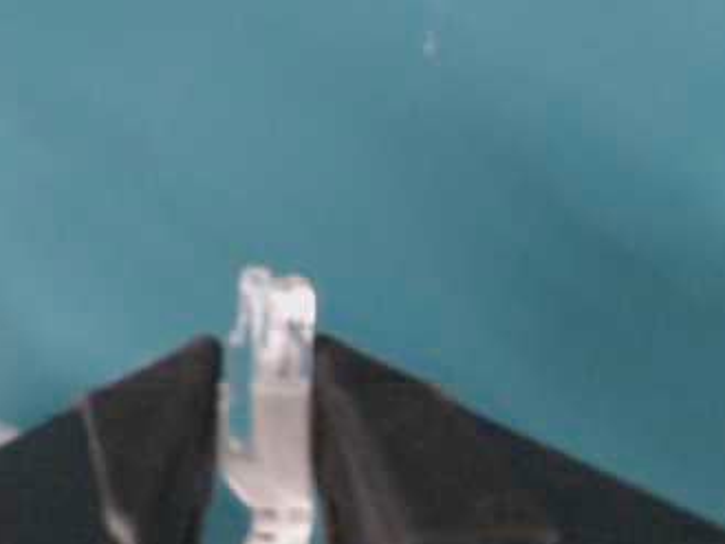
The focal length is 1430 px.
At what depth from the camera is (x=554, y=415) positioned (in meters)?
0.27

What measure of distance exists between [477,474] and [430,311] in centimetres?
17.4

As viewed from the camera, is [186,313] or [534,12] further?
[534,12]

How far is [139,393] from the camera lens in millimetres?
118

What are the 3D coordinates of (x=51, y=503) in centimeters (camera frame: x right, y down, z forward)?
(-2.0, 1.5, 9.2)

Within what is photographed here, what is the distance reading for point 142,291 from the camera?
0.26 metres

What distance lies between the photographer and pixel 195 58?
0.28 metres

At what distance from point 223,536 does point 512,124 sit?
0.333 ft

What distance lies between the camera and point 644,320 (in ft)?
0.93

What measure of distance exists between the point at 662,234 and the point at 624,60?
0.04 metres

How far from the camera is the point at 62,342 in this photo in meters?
0.26

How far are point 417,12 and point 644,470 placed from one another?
0.10m

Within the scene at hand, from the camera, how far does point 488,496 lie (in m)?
0.10

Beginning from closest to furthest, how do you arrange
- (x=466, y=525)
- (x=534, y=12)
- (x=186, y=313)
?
(x=466, y=525)
(x=186, y=313)
(x=534, y=12)

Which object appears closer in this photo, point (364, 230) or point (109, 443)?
point (109, 443)

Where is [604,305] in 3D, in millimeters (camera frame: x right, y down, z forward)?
(47, 6, 282)

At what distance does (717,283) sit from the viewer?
288 mm

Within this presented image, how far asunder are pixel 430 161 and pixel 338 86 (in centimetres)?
2.3

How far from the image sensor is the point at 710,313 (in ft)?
0.94

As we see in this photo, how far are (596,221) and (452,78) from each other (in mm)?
40

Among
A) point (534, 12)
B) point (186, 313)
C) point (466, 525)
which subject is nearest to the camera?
point (466, 525)

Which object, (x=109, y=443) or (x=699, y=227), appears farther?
(x=699, y=227)

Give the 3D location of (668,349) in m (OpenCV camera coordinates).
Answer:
(0.059, 0.015, 0.282)
